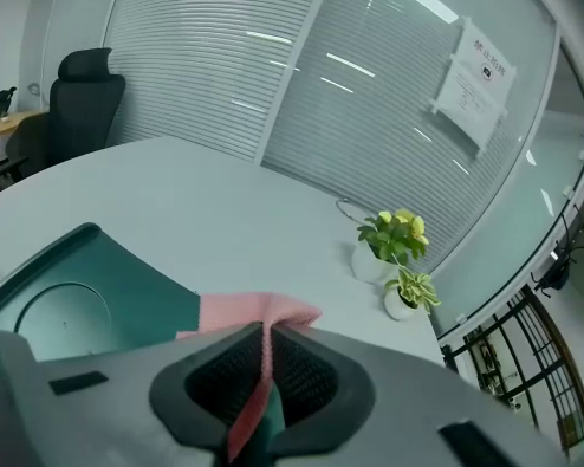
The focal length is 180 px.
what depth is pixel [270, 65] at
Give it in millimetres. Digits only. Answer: 482
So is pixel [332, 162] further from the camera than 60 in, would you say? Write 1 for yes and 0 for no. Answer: 0
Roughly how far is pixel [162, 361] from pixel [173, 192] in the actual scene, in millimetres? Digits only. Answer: 367
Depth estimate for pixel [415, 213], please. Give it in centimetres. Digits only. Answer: 71.3
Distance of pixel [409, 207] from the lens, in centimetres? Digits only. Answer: 70.4
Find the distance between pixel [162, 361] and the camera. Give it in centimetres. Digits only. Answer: 4.9
